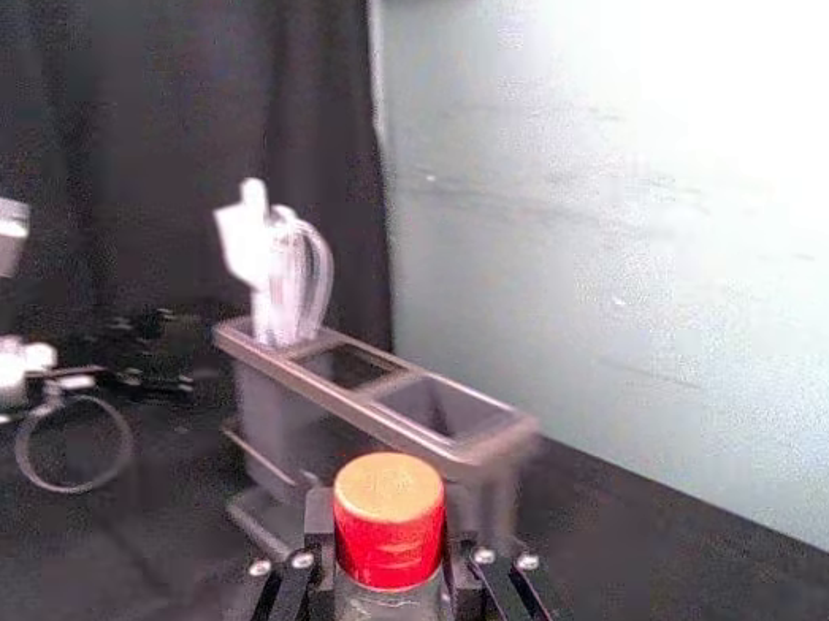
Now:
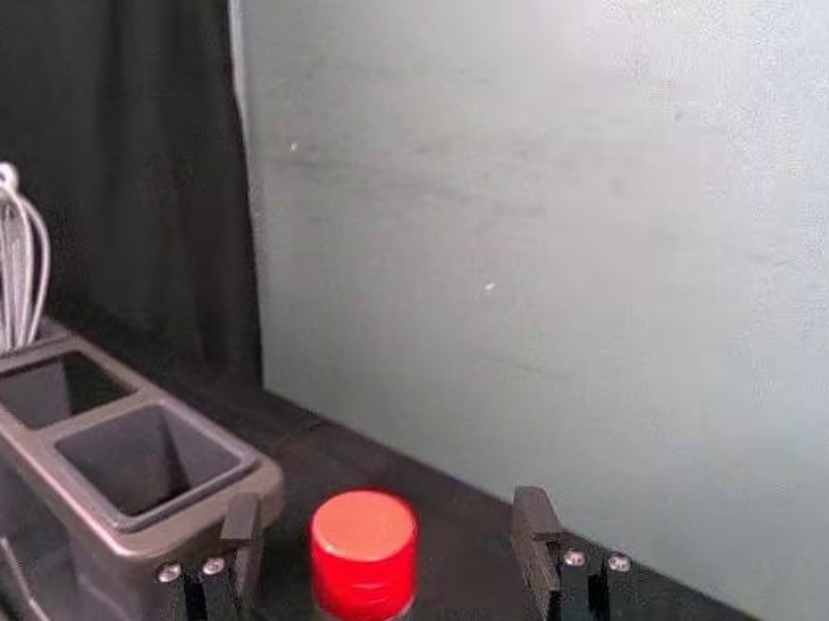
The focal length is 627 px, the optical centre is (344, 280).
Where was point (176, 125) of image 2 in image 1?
[326, 161]
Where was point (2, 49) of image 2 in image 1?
[191, 103]
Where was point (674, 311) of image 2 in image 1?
[804, 324]
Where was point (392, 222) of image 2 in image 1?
[524, 244]
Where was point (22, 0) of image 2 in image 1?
[208, 62]
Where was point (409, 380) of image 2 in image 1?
[539, 389]
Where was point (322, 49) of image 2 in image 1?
[460, 92]
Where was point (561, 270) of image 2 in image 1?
[690, 287]
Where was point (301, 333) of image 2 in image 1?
[433, 345]
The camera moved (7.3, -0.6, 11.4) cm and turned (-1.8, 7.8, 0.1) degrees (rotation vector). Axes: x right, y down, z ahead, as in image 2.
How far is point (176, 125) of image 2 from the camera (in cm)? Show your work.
In image 1: (326, 161)
Lens distortion: small
Without the rotation = (326, 161) rotated by (1.8, -7.8, -0.1) degrees = (239, 139)
Shift in x = 239 - 176 = 63 px
Pixels from centre = 239 - 344 = -105 px
Depth = (focal length * move right - pixels from centre * move ahead) / shift = (627 * 7.3 - (-105) * 11.4) / 63 = (4577.1 - (-1197)) / 63 = 5774.1 / 63 = 91.7 cm
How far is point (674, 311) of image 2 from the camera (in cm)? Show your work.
In image 1: (804, 324)
Lens distortion: small
Without the rotation = (804, 324) rotated by (1.8, -7.8, -0.1) degrees = (683, 301)
Shift in y = 301 - 311 = -10 px
Pixels from centre = 301 - 280 = 21 px
Depth = (focal length * move down - pixels from centre * move ahead) / shift = (627 * (-0.6) - 21 * 11.4) / (-10) = (-376.2 - 239.4) / (-10) = -615.6 / (-10) = 61.6 cm
